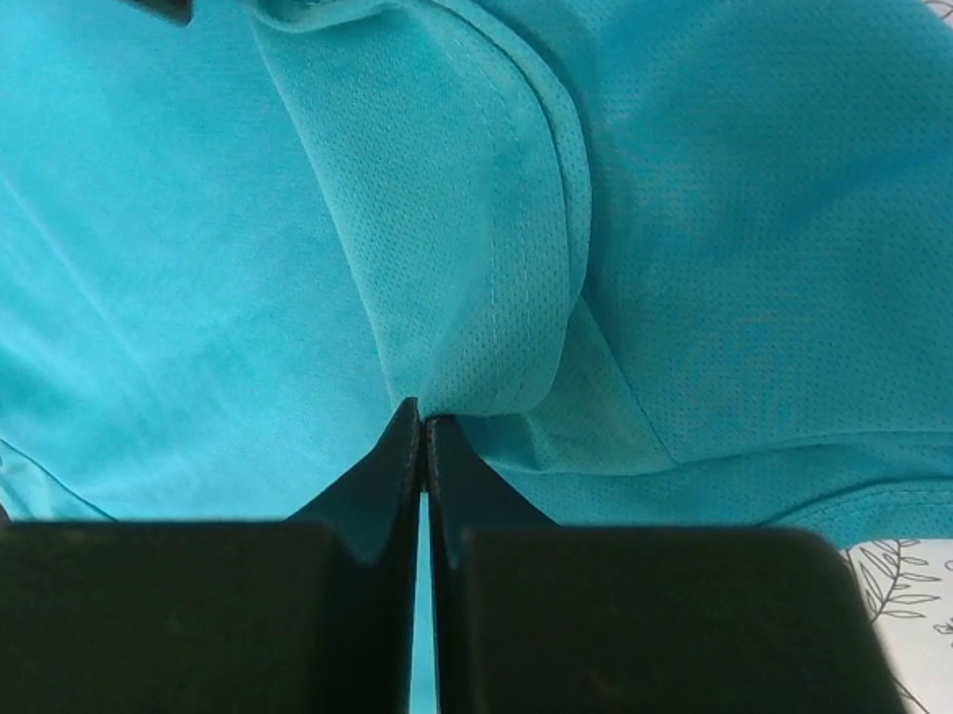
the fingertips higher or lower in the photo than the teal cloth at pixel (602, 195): lower
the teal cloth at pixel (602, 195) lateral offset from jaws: right: 3.8cm
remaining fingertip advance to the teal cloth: 2.9cm
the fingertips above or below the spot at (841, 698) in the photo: above
